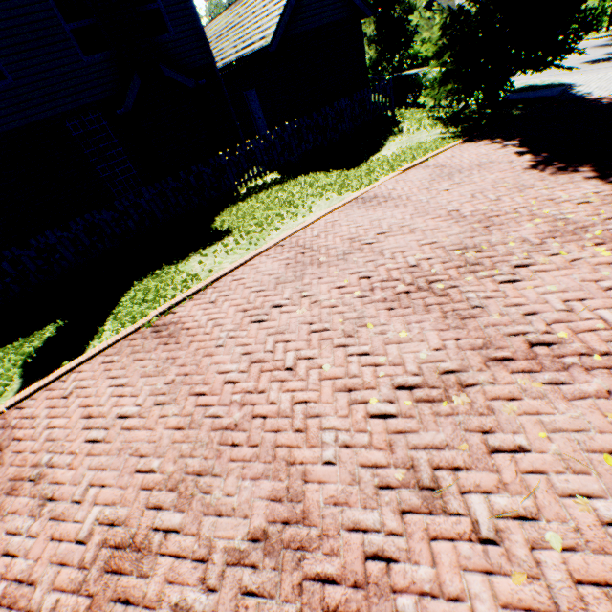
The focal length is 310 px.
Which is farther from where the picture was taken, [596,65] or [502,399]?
[596,65]

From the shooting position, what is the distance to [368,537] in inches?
95.0

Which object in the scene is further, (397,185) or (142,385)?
(397,185)

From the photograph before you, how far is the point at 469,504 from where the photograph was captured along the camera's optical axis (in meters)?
2.40

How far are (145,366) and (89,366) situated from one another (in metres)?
1.24

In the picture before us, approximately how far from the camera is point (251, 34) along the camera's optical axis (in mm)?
13086

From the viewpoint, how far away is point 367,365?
3.69 meters

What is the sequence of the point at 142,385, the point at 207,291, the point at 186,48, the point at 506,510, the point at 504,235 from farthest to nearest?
1. the point at 186,48
2. the point at 207,291
3. the point at 504,235
4. the point at 142,385
5. the point at 506,510

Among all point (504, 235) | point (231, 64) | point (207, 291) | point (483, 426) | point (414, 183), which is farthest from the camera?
point (231, 64)

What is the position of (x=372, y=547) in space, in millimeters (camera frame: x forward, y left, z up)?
(2361, -513, -1863)

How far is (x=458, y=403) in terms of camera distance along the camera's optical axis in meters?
3.04

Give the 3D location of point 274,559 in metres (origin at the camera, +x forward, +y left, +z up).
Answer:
(2.46, 0.25, -2.04)

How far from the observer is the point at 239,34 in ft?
46.4

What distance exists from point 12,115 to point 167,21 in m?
5.61

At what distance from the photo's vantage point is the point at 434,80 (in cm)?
1582

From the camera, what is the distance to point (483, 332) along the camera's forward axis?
3615 mm

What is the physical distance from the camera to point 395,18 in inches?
740

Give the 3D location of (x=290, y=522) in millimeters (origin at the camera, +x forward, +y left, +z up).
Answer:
(2637, 136, -1866)

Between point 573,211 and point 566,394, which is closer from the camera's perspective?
point 566,394

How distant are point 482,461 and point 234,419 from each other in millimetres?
2544

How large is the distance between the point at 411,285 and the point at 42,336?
7.12m

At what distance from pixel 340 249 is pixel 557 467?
14.8 feet

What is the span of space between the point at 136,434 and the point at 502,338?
454 centimetres
